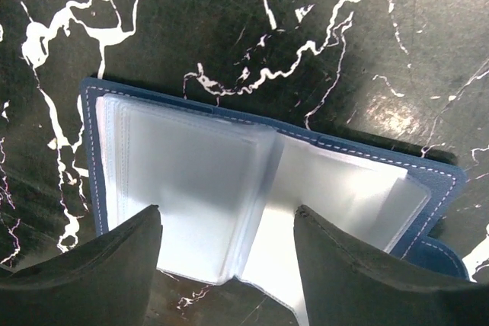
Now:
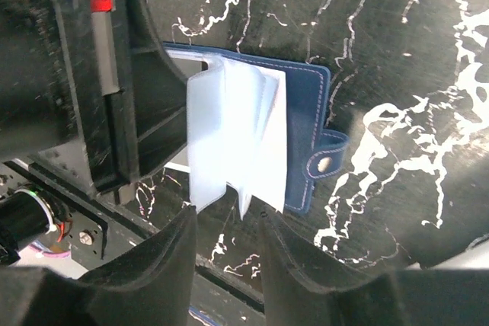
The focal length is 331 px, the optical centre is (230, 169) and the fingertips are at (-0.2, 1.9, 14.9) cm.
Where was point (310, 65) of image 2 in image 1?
[438, 161]
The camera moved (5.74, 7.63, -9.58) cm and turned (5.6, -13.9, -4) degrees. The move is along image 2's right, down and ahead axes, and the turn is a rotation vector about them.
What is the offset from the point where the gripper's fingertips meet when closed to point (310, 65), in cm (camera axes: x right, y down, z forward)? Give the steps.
Same point in image 1: (438, 161)
Lens distortion: small
Without the rotation = (438, 161) rotated by (-5.6, 13.9, 4) degrees = (574, 216)
Shift in x = 574 - 310 = 264 px
Pixels from centre = 574 - 230 = 344 px
Depth = (focal length * move right - pixels from centre * move ahead) / shift = (331 * 5.74 - 344 * (-9.58)) / 264 = (1899.94 - (-3295.52)) / 264 = 5195.46 / 264 = 19.7 cm
Right of the camera = (x - centre x) * depth / focal length = (310 - 230) * 19.7 / 331 = 4.8 cm
Down from the camera = (y - centre y) * depth / focal length = (65 - 169) * 19.7 / 331 = -6.2 cm
From the fingertips = (right, down, depth) - fingertips = (4.8, -6.2, 19.7) - (-0.2, 1.9, 14.9) = (5.0, -8.1, 4.8) cm
Between the fingers? no
